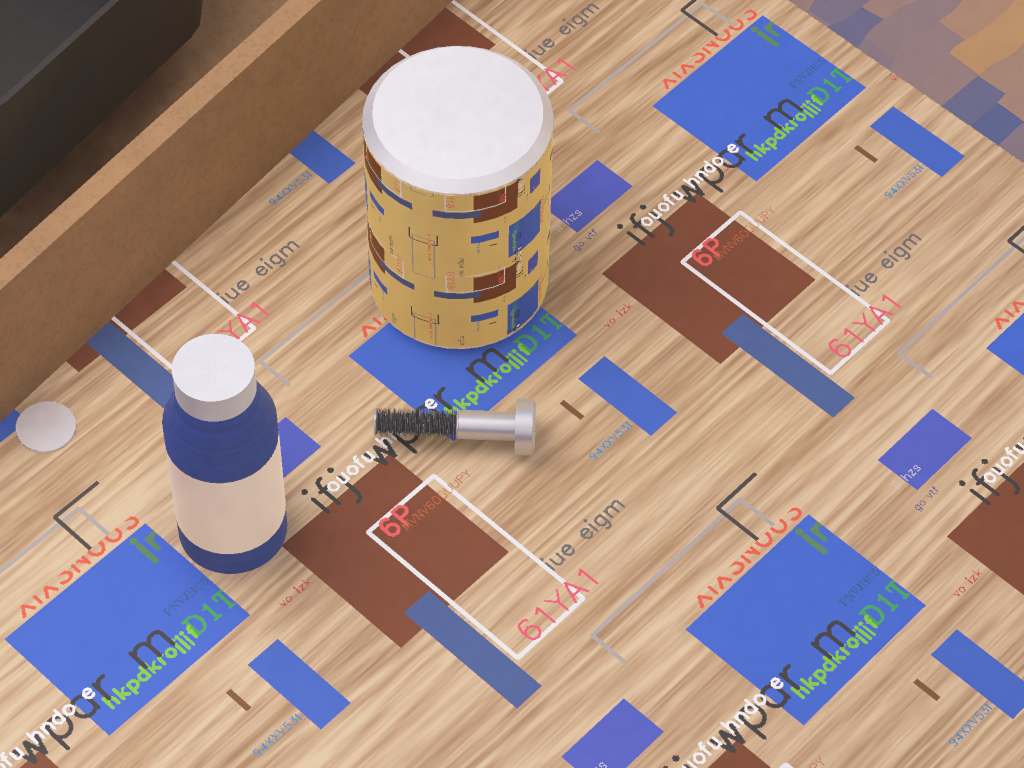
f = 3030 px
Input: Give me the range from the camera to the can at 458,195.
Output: 1.15 m
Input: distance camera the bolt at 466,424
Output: 1.20 m
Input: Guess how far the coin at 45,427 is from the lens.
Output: 1.22 m
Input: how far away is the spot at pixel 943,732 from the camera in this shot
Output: 1.14 m
